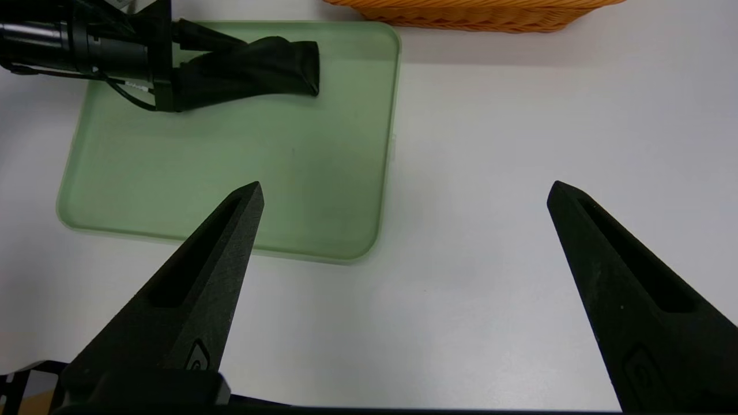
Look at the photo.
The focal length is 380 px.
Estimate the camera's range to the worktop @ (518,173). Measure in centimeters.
approx. 37.5 cm
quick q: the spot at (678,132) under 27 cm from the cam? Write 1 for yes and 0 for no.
0
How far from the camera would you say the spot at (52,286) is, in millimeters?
approx. 421 mm
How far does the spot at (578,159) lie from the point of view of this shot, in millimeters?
approx. 369 mm
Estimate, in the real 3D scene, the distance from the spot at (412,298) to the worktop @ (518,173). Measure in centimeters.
approx. 16.4 cm
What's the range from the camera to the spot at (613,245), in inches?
approx. 3.5 in
